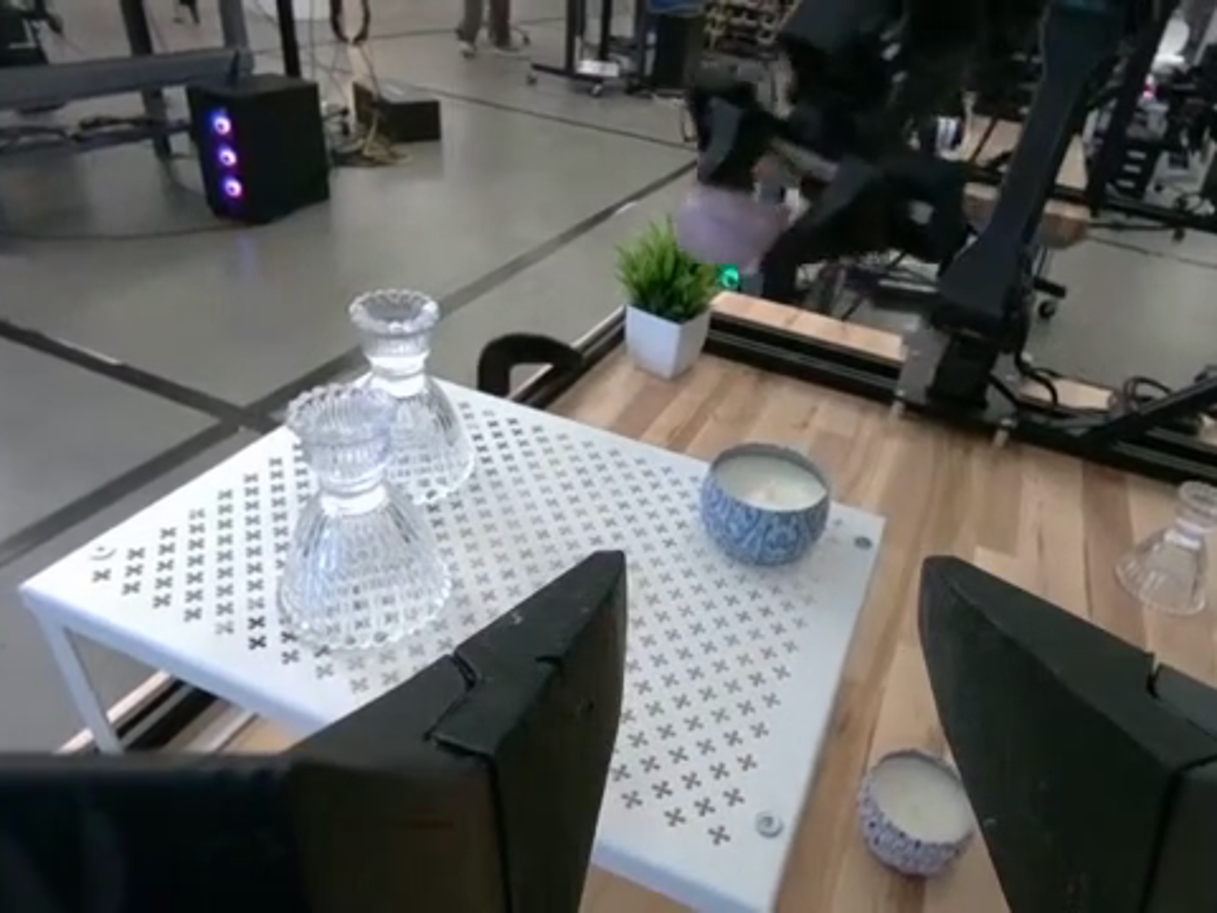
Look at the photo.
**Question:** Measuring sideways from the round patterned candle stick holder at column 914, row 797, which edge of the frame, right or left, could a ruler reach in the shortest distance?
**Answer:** right

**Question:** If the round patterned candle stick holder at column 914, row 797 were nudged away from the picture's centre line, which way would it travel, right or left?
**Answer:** right

